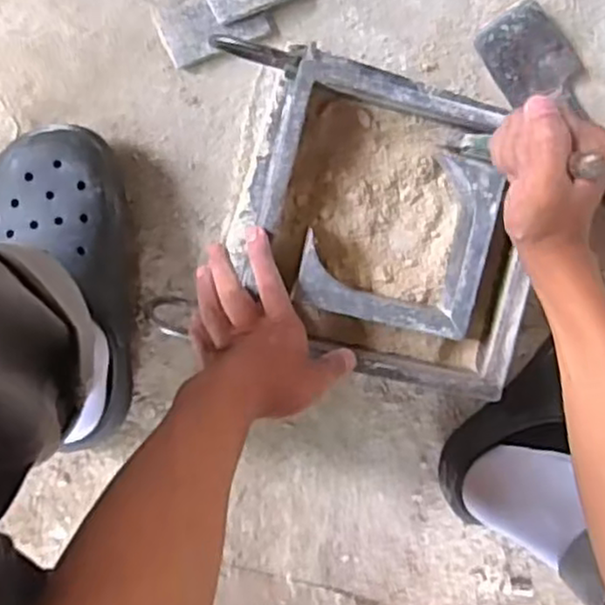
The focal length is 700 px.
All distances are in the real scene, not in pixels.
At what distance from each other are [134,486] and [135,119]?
1.350 feet

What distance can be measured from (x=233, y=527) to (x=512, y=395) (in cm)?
29.3

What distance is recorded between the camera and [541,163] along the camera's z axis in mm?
377

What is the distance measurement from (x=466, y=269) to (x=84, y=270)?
1.012 ft

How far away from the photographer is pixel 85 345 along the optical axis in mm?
486

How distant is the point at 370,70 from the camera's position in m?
0.639

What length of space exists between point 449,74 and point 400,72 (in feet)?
0.162

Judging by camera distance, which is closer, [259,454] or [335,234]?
[335,234]

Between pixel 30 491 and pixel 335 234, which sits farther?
pixel 30 491

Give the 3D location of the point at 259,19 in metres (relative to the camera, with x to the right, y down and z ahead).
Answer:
(-0.040, -0.264, 0.633)

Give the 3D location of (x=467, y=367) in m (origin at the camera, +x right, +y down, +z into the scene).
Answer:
(0.146, 0.055, 0.619)

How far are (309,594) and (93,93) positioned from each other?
1.654 ft

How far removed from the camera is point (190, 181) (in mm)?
659

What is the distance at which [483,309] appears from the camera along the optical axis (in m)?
0.617

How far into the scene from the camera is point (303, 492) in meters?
0.708

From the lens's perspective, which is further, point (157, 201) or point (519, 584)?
point (519, 584)

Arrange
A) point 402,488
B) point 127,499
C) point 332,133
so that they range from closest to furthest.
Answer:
point 127,499 → point 332,133 → point 402,488

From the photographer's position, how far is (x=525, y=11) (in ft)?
2.079

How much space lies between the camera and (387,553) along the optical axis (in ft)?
2.389

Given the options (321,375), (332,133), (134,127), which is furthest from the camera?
(134,127)

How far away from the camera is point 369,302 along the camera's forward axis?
56.5cm

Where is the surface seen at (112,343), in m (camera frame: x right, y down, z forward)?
(-0.155, 0.031, 0.603)

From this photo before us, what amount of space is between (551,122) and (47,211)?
40.7 centimetres
